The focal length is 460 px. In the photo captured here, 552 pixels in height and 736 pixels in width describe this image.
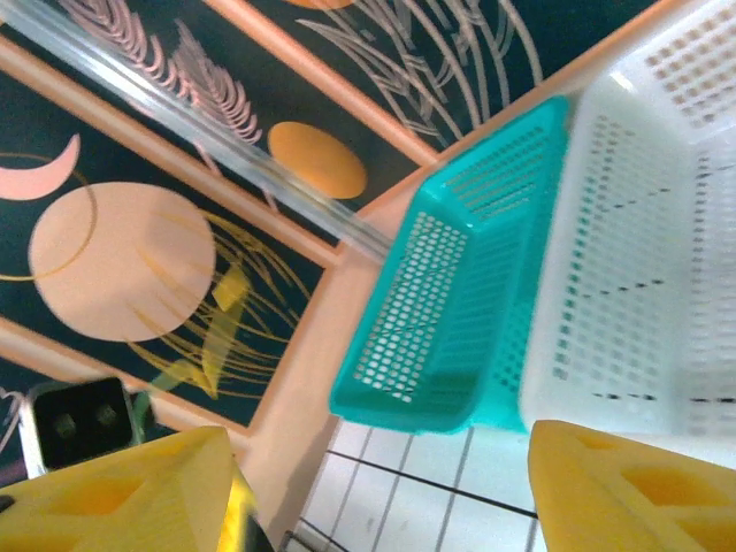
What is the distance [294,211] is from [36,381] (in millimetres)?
470

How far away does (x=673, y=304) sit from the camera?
1.089ft

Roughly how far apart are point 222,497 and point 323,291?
2.451 ft

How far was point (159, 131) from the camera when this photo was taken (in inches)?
29.37

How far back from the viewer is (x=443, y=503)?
0.441 metres

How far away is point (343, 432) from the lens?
0.688 metres

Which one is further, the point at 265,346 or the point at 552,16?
the point at 265,346

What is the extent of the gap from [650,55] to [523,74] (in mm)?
129

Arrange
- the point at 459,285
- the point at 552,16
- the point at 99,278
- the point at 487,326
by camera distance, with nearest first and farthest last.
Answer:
1. the point at 552,16
2. the point at 487,326
3. the point at 459,285
4. the point at 99,278

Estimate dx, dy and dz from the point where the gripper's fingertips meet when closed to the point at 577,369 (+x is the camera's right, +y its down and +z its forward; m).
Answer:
(0.134, 0.023, 0.200)

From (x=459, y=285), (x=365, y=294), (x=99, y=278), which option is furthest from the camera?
(x=365, y=294)

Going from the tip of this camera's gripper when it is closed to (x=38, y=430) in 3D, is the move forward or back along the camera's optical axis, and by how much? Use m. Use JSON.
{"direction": "forward", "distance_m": 0.115}

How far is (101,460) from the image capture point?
75 millimetres

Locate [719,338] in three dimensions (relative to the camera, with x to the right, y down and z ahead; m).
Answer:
(0.237, 0.039, 0.303)

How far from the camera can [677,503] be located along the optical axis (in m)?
0.068

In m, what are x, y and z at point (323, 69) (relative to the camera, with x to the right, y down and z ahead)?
(-0.056, -0.270, 0.577)

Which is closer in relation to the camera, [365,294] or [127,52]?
[127,52]

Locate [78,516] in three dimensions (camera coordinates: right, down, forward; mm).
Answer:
(-39, 32, 60)

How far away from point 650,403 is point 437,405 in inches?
10.01

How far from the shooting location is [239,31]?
0.573m

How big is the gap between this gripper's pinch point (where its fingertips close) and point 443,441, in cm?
42.7

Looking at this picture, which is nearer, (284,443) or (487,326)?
(487,326)

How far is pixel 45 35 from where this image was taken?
0.672 m

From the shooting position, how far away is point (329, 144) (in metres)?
0.704

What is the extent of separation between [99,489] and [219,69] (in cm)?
68.9

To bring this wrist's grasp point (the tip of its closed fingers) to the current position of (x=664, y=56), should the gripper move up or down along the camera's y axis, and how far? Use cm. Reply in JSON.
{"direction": "up", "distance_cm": 21.9}

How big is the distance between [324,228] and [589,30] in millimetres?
540
